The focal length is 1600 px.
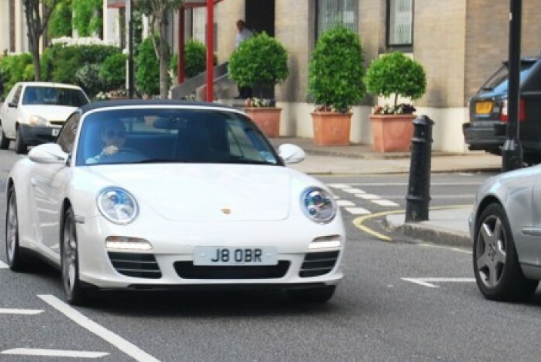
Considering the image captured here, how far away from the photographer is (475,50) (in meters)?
27.9

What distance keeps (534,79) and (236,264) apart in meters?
13.7

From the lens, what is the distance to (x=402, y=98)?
29.7m

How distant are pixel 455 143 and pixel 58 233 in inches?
705

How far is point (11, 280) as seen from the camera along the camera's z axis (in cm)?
1189

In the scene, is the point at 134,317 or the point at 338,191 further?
the point at 338,191

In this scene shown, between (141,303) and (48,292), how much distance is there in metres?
0.87

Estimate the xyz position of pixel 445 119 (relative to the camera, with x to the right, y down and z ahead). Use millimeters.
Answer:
(3081, -1081, 28387)

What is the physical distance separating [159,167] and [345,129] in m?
19.5

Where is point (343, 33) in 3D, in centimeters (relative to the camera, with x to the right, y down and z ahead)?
(138, -279, 3043)

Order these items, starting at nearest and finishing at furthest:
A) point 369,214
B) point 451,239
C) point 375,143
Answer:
1. point 451,239
2. point 369,214
3. point 375,143

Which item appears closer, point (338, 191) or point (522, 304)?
point (522, 304)

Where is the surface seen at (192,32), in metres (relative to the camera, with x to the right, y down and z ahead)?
(-2.06, -3.90, 42.08)

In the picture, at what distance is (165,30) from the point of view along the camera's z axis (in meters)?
34.4

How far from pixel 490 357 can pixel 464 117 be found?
756 inches

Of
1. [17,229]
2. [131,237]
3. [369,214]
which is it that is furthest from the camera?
[369,214]

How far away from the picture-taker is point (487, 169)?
24.8m

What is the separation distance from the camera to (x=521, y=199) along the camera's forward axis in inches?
433

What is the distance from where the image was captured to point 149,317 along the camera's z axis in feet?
33.2

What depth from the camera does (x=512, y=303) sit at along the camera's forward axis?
36.8ft

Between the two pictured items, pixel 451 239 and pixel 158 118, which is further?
pixel 451 239

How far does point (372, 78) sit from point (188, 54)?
11881 millimetres

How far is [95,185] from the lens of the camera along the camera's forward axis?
1042 cm
